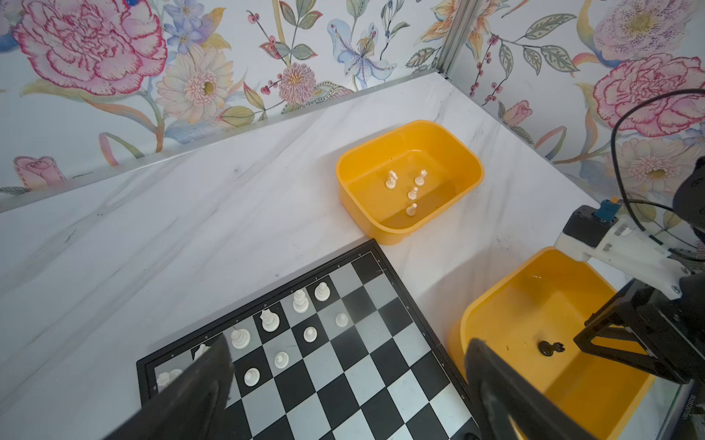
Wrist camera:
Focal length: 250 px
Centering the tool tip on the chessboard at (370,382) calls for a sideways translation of 27 mm right.
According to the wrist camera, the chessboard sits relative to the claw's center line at 204 mm down.
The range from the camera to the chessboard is 286 mm.
